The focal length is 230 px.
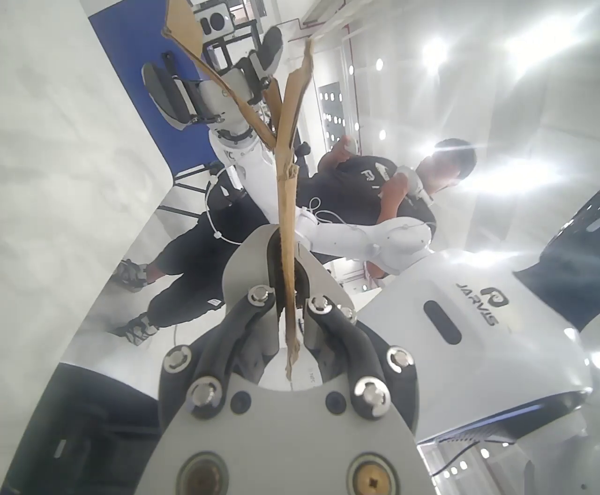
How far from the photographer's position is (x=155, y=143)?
1.867ft

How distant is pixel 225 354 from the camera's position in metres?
0.07

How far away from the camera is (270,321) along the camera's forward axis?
8.8 cm

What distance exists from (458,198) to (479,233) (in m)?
0.87

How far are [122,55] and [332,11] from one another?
785.3 centimetres

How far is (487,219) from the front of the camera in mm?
4473

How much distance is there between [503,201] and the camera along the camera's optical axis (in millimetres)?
4183

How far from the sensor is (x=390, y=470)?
46 mm

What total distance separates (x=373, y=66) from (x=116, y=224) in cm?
748.4

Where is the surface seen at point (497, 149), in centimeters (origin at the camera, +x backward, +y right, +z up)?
(-406.1, 397.3, 189.0)

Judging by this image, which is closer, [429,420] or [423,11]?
[429,420]

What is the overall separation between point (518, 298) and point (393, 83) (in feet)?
22.54

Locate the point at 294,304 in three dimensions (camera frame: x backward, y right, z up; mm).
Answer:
(-116, 1, -29)

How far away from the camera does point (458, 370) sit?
0.28 metres

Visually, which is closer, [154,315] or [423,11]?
[154,315]

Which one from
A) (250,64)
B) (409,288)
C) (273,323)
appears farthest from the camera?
(409,288)

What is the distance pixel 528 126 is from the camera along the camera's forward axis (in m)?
3.54

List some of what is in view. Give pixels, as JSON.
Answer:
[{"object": "carton", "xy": [289, 116]}]
